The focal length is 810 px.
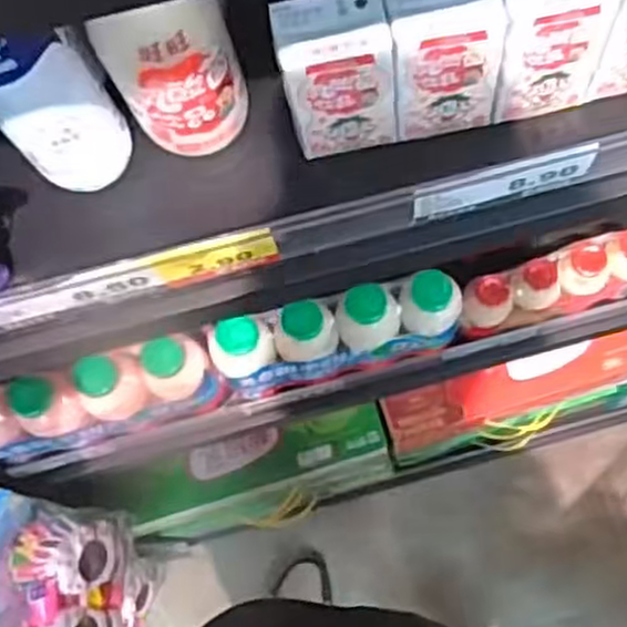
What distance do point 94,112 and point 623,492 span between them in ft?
3.969

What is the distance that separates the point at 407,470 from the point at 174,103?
93.3 cm

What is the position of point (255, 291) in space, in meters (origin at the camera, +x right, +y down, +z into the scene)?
(-0.030, -0.011, 0.452)

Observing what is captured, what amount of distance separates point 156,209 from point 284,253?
0.079 meters

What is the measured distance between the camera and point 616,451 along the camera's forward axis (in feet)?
4.396

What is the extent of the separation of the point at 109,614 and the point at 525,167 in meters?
0.603

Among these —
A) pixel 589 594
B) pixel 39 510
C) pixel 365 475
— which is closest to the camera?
pixel 39 510

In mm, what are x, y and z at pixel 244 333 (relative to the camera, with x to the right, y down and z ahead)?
(-53, 17, 651)

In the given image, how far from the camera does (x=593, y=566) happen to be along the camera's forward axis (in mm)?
1320

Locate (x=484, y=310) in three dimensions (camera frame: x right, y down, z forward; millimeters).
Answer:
(147, -2, 690)

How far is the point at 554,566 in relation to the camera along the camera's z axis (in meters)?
1.322

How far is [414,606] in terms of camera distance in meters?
1.290

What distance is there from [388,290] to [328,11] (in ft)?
1.073

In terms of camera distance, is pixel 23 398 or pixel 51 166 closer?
pixel 51 166

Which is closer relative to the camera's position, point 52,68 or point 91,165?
point 52,68

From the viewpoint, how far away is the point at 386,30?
1.180 feet

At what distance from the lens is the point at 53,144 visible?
1.302 ft

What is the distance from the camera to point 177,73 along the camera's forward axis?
14.88 inches

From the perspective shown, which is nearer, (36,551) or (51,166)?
(51,166)

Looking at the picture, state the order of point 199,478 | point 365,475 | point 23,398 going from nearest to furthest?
point 23,398, point 199,478, point 365,475

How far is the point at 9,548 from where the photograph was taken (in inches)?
28.00

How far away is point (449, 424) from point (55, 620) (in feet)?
1.533

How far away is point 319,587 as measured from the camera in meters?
1.326
